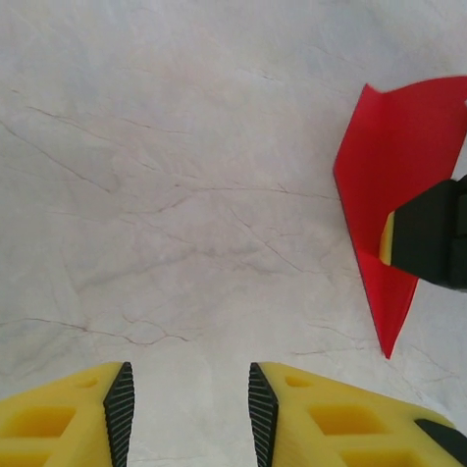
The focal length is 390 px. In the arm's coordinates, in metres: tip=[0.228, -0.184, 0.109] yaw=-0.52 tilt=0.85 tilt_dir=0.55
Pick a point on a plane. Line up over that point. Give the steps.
Plane: at (389, 177)
Where the gripper would land: (89, 363)
Error right in the picture ≈ 0.193 m
Error up in the picture ≈ 0.118 m
Picture right, in the arm's axes = (cos(yaw), sin(yaw)) = (cos(-0.52), sin(-0.52)) = (0.868, -0.497)
Picture up, in the arm's axes = (-sin(yaw), cos(yaw)) = (0.497, 0.868)
Move = error right · picture right + error up · picture up = 0.193 · (0.868, -0.497) + 0.118 · (0.497, 0.868) = (0.226, 0.007) m
New position = tip + move = (0.228, -0.184) + (0.226, 0.007) = (0.454, -0.177) m
Length of the move = √(0.226² + 0.007²) = 0.226 m
Lined up before moving (within 0.02 m)? 0.226 ≥ 0.02, so no
